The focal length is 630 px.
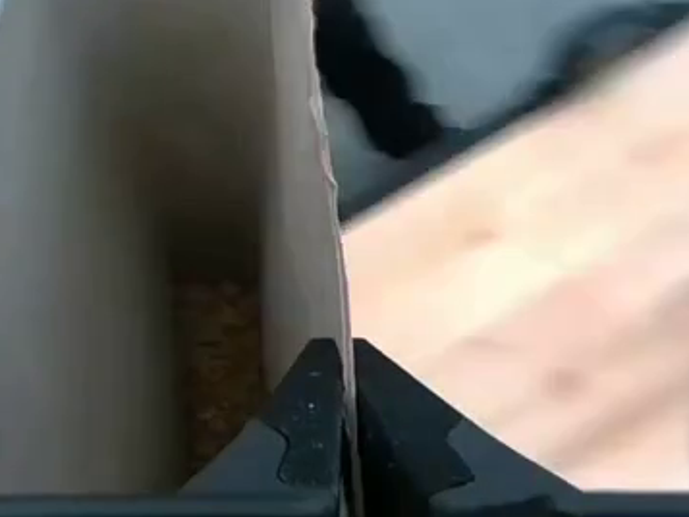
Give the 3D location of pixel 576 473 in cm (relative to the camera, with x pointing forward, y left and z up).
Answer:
(37.3, -13.2, -12.4)

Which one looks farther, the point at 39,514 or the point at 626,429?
the point at 626,429

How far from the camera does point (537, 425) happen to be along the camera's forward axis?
382 millimetres

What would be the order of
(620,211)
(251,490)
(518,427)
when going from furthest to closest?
(620,211) → (518,427) → (251,490)

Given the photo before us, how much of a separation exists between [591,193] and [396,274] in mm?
145

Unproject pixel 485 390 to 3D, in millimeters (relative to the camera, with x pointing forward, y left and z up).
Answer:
(389, -84, -80)

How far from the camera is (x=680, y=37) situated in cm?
48.8

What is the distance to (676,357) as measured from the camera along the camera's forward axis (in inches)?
15.70

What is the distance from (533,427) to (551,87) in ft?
0.802

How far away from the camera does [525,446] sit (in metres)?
0.378

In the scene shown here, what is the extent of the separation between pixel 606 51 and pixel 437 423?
0.415m

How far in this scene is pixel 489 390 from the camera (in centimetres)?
38.9

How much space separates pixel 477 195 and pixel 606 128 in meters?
0.108

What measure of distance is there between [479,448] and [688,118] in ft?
1.534

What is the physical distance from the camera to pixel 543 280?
41.6 cm

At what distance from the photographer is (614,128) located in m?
0.459

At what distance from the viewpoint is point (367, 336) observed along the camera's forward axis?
40.0cm

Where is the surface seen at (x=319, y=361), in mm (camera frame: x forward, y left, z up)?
(94, 4, -15)

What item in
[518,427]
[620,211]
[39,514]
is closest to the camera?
[39,514]

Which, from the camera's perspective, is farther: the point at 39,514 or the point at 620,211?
the point at 620,211

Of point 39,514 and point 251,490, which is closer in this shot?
point 39,514

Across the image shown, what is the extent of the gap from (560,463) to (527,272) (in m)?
0.118

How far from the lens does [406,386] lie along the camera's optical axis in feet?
0.284
